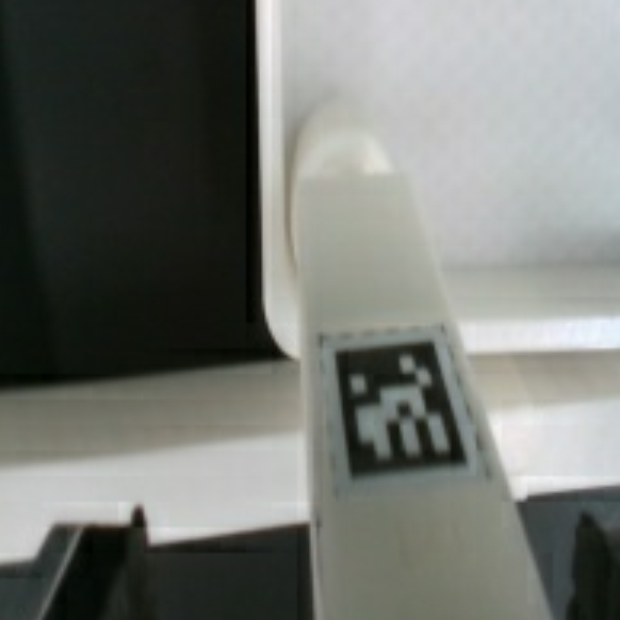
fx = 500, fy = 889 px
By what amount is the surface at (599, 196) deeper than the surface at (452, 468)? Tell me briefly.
Estimated 92 millimeters.
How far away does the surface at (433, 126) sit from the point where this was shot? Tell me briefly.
The depth is 168 millimeters.
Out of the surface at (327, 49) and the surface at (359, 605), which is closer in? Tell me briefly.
The surface at (359, 605) is the nearer one.
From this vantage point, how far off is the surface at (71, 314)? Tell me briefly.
Roughly 184 millimeters.
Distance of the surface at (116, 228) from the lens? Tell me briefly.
It's 177 millimeters away.
